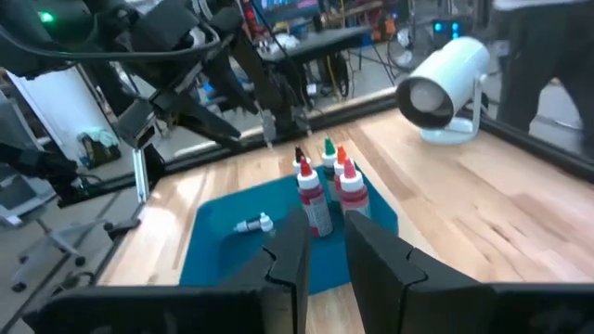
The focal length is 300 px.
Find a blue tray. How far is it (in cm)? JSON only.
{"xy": [221, 250], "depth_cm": 47.0}
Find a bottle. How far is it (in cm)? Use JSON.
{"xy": [312, 194], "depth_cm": 39.7}
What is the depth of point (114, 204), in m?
2.819
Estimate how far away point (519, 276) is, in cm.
30.6
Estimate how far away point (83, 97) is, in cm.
378.3
